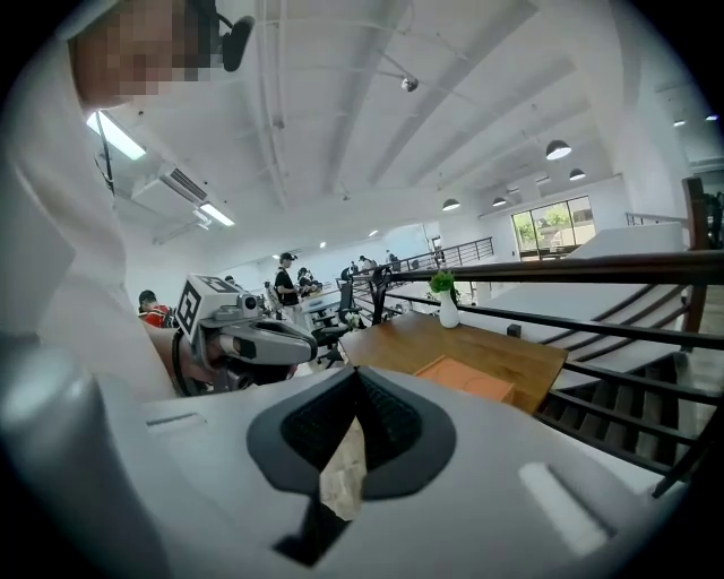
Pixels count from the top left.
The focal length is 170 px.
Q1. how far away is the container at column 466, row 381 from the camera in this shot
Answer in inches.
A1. The container at column 466, row 381 sits about 15.6in away.

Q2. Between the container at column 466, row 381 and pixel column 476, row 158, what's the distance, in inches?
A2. roughly 269.1in

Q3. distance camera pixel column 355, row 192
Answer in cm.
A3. Approximately 542.8cm.

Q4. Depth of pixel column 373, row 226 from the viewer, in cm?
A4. Roughly 582.0cm.

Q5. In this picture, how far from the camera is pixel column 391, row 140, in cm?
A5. It's roughly 349.4cm from the lens.

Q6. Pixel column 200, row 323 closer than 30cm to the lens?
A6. yep

